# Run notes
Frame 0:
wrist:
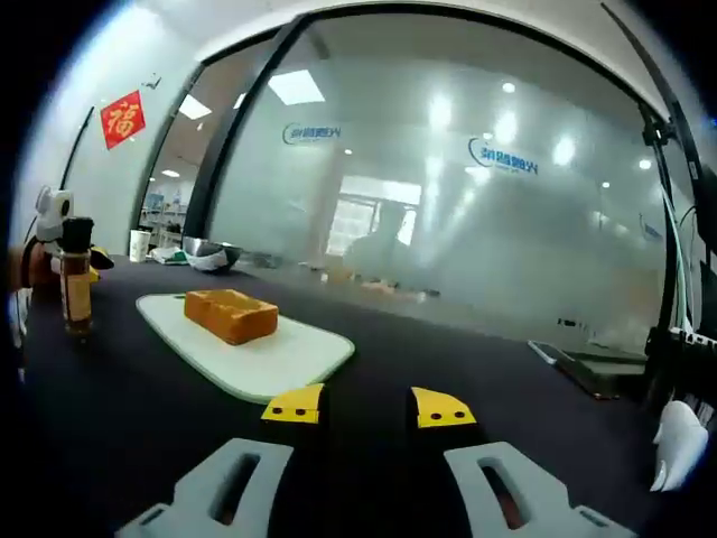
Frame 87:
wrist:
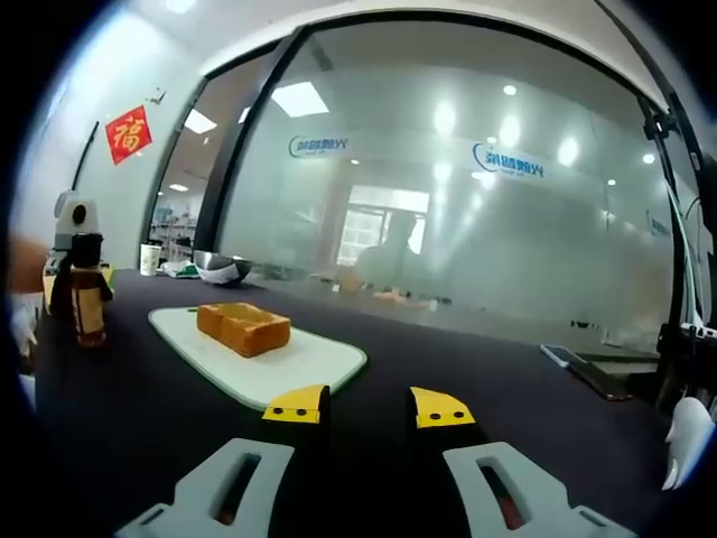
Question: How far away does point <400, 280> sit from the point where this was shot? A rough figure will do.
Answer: Roughly 27 inches

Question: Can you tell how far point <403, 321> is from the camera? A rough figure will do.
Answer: Roughly 26 inches

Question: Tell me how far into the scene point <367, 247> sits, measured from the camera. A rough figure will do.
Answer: Roughly 28 inches

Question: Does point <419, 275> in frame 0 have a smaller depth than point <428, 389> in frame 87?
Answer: Nope

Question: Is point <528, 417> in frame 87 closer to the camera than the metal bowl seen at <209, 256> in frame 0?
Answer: Yep

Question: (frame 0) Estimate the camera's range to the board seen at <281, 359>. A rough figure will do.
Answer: Roughly 9 inches

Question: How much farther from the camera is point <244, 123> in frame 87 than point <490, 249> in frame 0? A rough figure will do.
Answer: 8 inches

